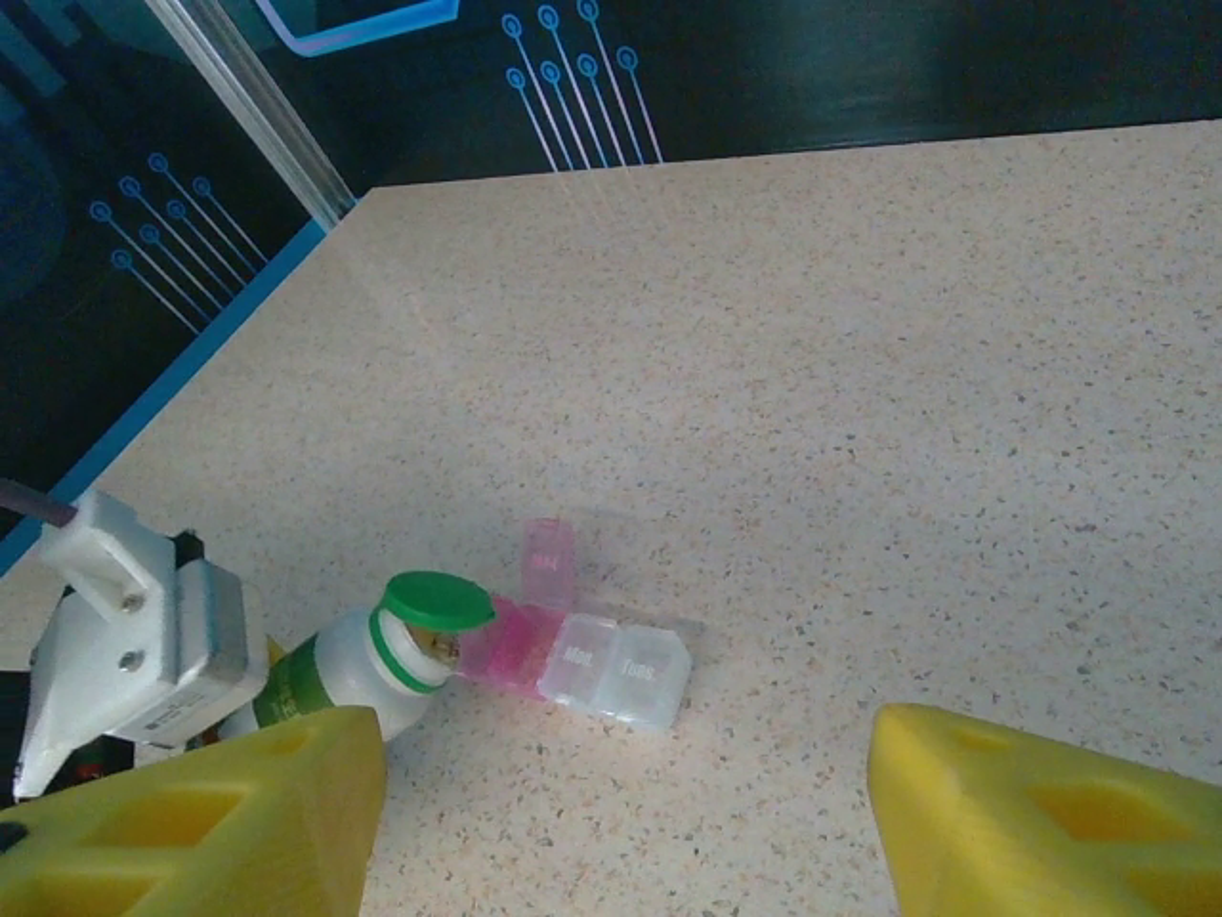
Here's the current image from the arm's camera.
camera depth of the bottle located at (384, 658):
10 inches
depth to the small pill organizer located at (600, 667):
12 inches
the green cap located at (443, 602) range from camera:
11 inches
